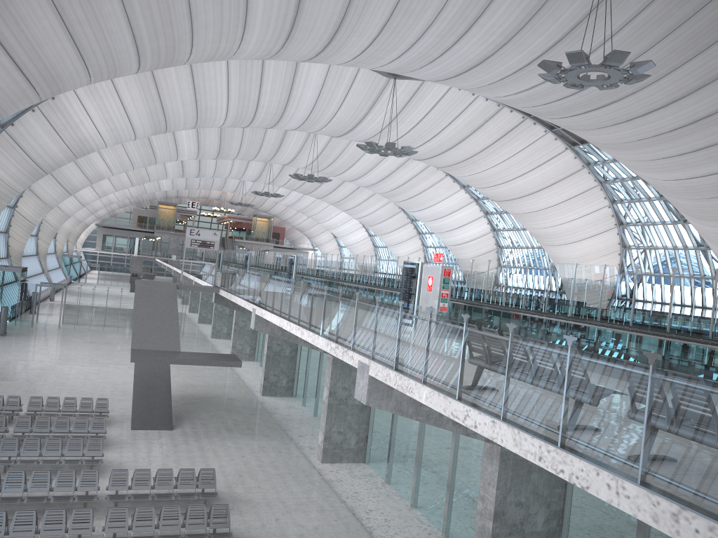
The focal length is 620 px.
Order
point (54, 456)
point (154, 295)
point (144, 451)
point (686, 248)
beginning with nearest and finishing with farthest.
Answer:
point (54, 456) < point (144, 451) < point (154, 295) < point (686, 248)

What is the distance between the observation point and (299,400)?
2961cm

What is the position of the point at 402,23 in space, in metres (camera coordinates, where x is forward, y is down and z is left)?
(26.26, -10.38, -1.82)

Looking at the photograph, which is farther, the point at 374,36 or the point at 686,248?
the point at 686,248

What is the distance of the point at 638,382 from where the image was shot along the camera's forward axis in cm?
502

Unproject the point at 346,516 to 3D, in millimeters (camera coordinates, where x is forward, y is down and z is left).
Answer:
(16268, 6485, 321)

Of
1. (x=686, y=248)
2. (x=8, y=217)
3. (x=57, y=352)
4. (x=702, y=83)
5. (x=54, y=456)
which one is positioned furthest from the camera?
(x=8, y=217)

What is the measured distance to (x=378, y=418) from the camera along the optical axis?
815 inches

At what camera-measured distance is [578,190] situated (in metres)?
49.4

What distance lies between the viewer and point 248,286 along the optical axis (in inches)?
839

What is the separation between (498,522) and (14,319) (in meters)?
41.9

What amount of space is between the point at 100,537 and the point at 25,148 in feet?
101

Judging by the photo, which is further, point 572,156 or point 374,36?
point 572,156

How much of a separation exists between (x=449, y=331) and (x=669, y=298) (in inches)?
265

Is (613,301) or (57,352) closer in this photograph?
(613,301)

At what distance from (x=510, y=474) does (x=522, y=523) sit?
999 millimetres

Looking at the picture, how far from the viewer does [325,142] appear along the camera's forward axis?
198 ft

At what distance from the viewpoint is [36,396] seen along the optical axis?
71.0ft

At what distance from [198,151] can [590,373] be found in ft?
193

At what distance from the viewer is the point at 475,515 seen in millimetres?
14770

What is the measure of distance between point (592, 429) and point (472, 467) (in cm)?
1026

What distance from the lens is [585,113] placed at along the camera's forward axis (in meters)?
33.7

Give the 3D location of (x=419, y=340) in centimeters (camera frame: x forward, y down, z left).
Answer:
(875, 101, -85)
